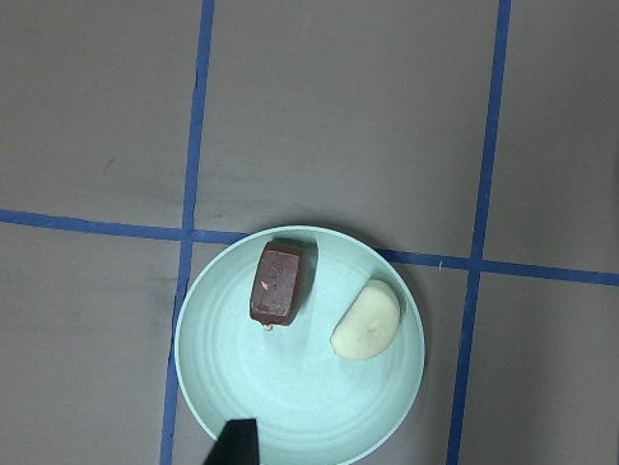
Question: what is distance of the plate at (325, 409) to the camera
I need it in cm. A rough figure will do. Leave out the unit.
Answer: 49

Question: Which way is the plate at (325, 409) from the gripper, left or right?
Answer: left

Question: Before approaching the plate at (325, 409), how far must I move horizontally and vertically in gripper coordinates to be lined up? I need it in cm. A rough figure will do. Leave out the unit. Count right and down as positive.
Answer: [-7, 13]

